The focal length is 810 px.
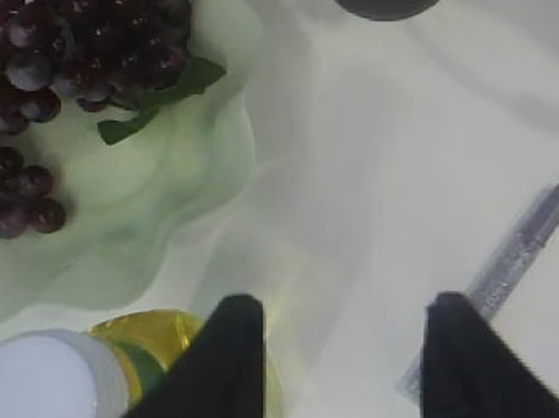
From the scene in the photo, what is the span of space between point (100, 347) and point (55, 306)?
221 millimetres

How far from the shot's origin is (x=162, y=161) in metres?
0.451

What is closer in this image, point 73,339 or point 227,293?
point 73,339

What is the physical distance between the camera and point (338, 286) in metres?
0.422

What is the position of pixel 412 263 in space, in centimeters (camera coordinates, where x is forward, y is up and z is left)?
(41.7, -2.8, -6.8)

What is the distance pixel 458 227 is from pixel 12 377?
25.4 centimetres

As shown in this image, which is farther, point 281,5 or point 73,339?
point 281,5

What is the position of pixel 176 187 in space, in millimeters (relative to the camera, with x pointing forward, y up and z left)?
(442, 12, 55)

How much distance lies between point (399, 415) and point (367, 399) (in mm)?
17

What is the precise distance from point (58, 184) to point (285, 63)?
14.1 centimetres

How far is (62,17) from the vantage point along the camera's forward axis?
38.8 cm

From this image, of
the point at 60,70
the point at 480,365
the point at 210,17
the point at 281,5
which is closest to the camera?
the point at 480,365

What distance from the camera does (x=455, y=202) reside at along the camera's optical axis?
42.0 cm

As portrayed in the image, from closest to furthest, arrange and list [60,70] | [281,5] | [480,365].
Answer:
[480,365]
[60,70]
[281,5]

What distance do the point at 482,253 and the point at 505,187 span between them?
0.037 m

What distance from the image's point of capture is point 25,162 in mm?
459

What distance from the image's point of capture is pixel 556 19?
0.432 meters

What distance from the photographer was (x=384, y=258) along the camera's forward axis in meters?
0.420

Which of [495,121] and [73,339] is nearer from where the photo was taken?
[73,339]

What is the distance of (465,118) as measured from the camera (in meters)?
0.429

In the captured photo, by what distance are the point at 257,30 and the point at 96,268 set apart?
14.4cm

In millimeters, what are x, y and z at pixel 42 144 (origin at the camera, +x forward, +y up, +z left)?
(461, 36, 132)

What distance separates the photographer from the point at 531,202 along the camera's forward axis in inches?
16.25
